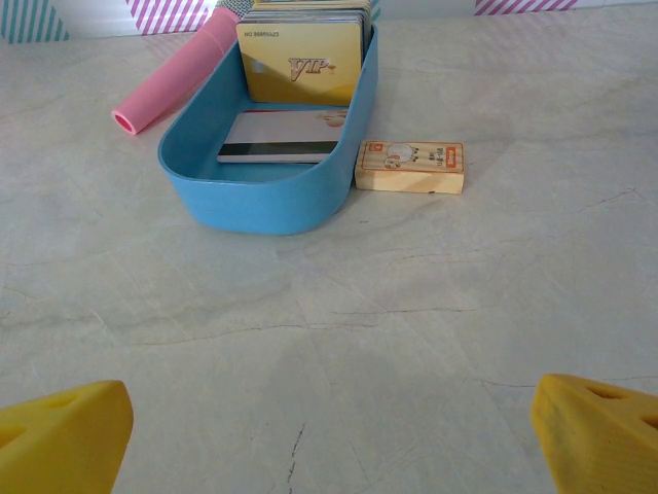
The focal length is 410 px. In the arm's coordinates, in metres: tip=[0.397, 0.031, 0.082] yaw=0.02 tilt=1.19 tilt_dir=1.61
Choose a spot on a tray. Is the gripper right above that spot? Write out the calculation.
Tray: at (267, 206)
Going straight down, the gripper lands at: (343, 476)
Gap right in the picture ≈ -0.032 m
Gap up in the picture ≈ 0.112 m
Picture right, in the arm's axes = (cos(yaw), sin(yaw)) = (cos(0.02), sin(0.02)) = (1.000, 0.020)
Picture up, in the arm's axes = (-sin(yaw), cos(yaw)) = (-0.020, 1.000)
Move = gap right × picture right + gap up × picture up = -0.032 × (1.000, 0.020) + 0.112 × (-0.020, 1.000) = (-0.034, 0.111) m
Goal = tip + move = (0.397, 0.031) + (-0.034, 0.111) = (0.363, 0.142) m
Distance to move = √((-0.034)² + 0.111²) = 0.116 m
Lined up (within 0.02 m)? 0.116 ≥ 0.02, so no
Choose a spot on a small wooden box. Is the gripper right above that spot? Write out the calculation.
Small wooden box: at (408, 166)
Going straight down, the gripper lands at: (343, 476)
Gap right in the picture ≈ 0.043 m
Gap up in the picture ≈ 0.151 m
Picture right, in the arm's axes = (cos(yaw), sin(yaw)) = (cos(0.02), sin(0.02)) = (1.000, 0.020)
Picture up, in the arm's axes = (-sin(yaw), cos(yaw)) = (-0.020, 1.000)
Move = gap right × picture right + gap up × picture up = 0.043 × (1.000, 0.020) + 0.151 × (-0.020, 1.000) = (0.040, 0.152) m
Goal = tip + move = (0.397, 0.031) + (0.040, 0.152) = (0.437, 0.183) m
Distance to move = √(0.040² + 0.152²) = 0.157 m
Lined up (within 0.02 m)? 0.157 ≥ 0.02, so no
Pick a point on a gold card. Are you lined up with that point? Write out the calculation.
Gold card: at (300, 63)
Going straight down, the gripper lands at: (343, 476)
Gap right in the picture ≈ -0.019 m
Gap up in the picture ≈ 0.244 m
Picture right, in the arm's axes = (cos(yaw), sin(yaw)) = (cos(0.02), sin(0.02)) = (1.000, 0.020)
Picture up, in the arm's axes = (-sin(yaw), cos(yaw)) = (-0.020, 1.000)
Move = gap right × picture right + gap up × picture up = -0.019 × (1.000, 0.020) + 0.244 × (-0.020, 1.000) = (-0.024, 0.244) m
Goal = tip + move = (0.397, 0.031) + (-0.024, 0.244) = (0.373, 0.275) m
Distance to move = √((-0.024)² + 0.244²) = 0.245 m
Lined up (within 0.02 m)? 0.245 ≥ 0.02, so no
